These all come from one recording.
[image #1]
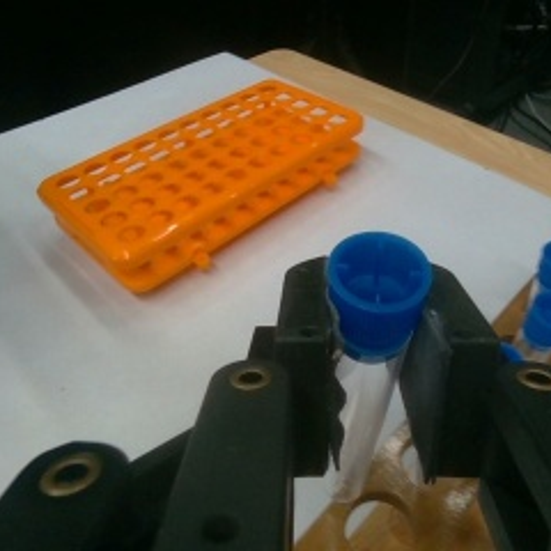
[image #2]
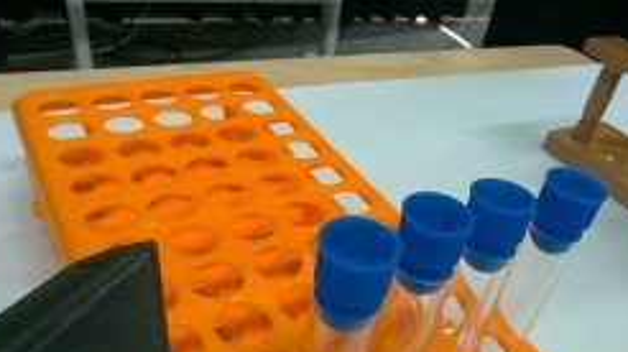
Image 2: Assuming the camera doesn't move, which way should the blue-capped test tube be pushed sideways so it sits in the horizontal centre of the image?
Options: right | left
left

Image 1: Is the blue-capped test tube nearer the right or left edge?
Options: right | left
right

